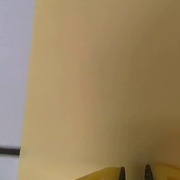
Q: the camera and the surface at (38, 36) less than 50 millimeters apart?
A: nope
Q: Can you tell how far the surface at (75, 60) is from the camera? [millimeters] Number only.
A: 98
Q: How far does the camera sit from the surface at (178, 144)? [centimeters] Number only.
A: 8.6
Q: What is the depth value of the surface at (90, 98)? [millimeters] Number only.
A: 98
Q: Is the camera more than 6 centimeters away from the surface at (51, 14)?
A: yep
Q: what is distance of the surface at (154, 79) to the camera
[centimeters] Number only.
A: 8.5
